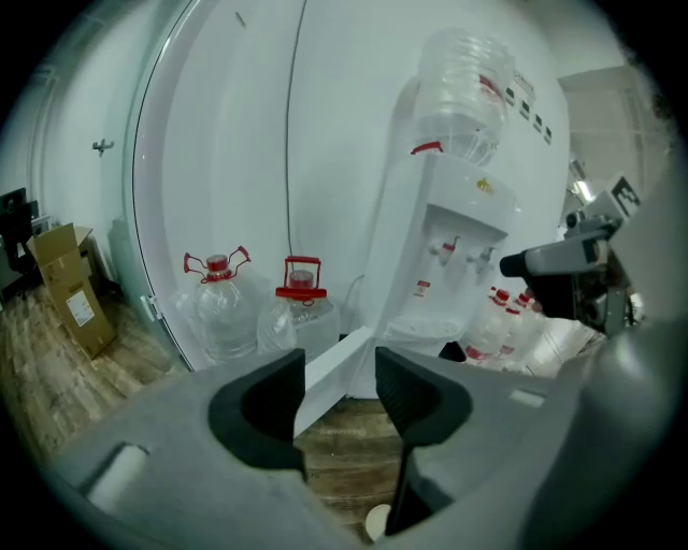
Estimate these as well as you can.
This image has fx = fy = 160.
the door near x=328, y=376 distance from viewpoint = 30.7 centimetres.
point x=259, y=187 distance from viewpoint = 46.2 centimetres.
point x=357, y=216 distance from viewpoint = 52.9 centimetres.
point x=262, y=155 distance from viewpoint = 42.0 centimetres.
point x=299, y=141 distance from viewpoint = 41.5 centimetres.
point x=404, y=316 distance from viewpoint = 40.8 centimetres.
